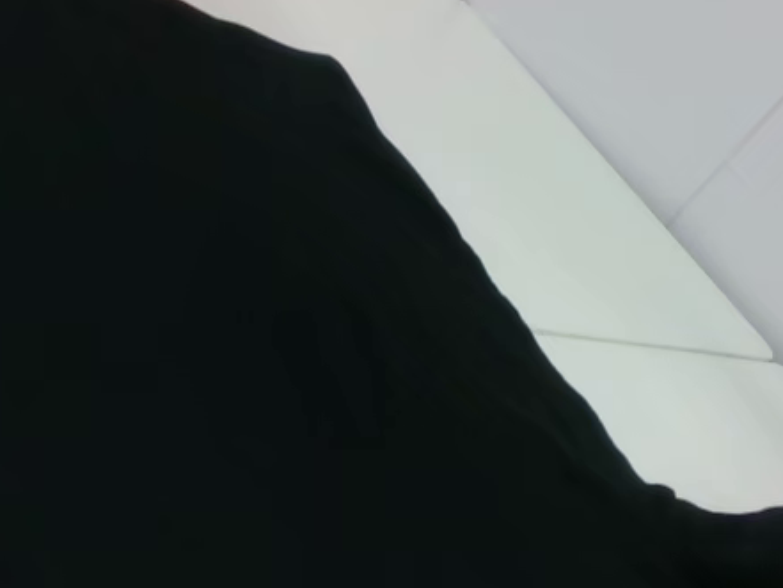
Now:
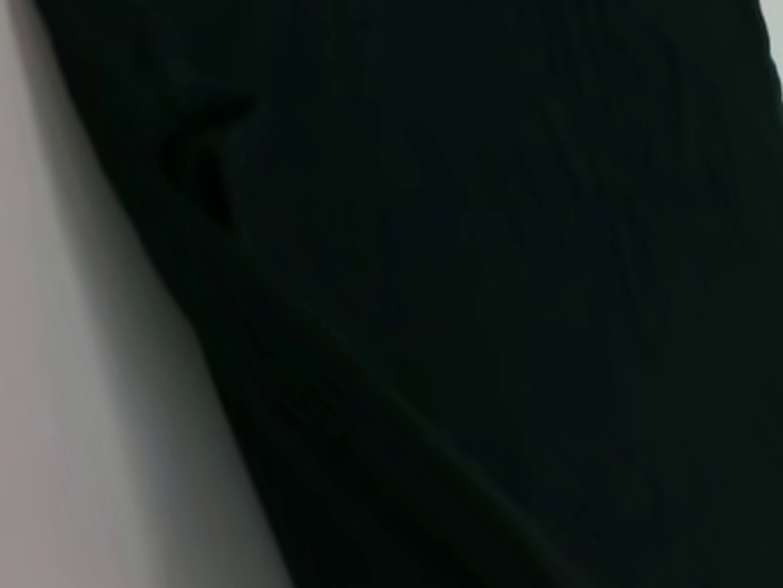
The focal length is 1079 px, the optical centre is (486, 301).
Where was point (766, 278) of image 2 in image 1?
[518, 461]
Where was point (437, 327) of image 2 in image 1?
out of view
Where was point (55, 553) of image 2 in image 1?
out of view
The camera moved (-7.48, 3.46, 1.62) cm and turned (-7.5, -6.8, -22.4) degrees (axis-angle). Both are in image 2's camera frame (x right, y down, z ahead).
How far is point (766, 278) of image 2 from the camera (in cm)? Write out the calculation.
In image 1: (518, 461)
Lens distortion: small
Without the rotation = (518, 461) rotated by (7.5, 6.8, 22.4) degrees = (607, 347)
Shift in x = 607 - 766 = -159 px
Pixels from centre = 607 - 486 = 121 px
Depth = (focal length × move right - pixels from centre × move ahead) / shift = (1079 × (-7.48) - 121 × 1.62) / (-159) = (-8070.92 - 196.02) / (-159) = -8266.94 / (-159) = 52.0 cm
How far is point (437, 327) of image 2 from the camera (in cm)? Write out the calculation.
In image 1: out of view, so can't triangulate
Estimated depth ≈ 30.8 cm
